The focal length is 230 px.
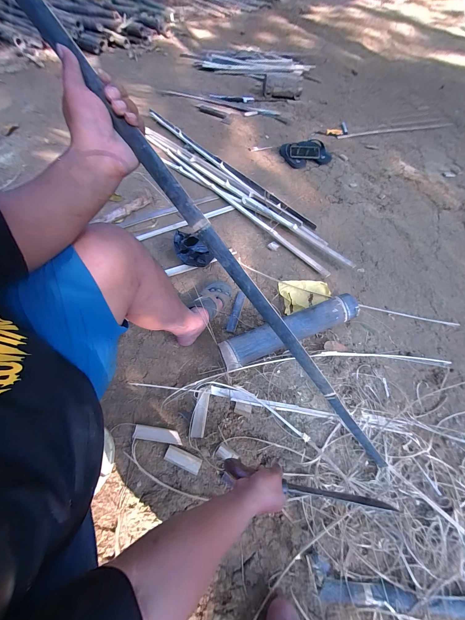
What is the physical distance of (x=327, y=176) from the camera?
1.236 meters

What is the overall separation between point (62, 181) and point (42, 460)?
322mm

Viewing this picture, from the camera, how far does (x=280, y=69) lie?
1.946 meters

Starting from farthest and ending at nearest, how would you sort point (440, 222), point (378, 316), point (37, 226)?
point (440, 222), point (378, 316), point (37, 226)

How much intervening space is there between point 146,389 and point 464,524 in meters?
0.884

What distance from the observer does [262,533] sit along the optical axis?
559 millimetres

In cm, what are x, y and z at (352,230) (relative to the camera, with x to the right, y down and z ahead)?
(54.1, -35.7, 104.3)

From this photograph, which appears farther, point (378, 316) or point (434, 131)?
point (434, 131)

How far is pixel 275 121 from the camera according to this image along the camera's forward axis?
1.533m

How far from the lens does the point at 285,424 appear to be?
26.29 inches

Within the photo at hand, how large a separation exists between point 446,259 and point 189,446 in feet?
3.978

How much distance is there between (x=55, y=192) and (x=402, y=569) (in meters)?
0.973

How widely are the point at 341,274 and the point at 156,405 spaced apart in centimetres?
82.3

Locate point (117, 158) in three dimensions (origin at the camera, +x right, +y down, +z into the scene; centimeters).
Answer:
(-15.3, -20.2, 31.5)

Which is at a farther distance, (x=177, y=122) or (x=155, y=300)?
(x=177, y=122)

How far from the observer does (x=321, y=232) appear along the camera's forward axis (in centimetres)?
104.1

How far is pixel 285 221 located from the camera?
1.021m

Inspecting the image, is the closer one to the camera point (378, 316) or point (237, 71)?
point (378, 316)

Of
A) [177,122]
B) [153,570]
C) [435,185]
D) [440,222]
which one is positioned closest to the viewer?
[153,570]

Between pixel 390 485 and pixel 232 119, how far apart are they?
6.513 ft

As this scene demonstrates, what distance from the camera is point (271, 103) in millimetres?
1720

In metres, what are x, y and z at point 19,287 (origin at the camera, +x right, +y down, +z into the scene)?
(-0.308, -0.032, 0.343)

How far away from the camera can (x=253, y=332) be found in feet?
2.383
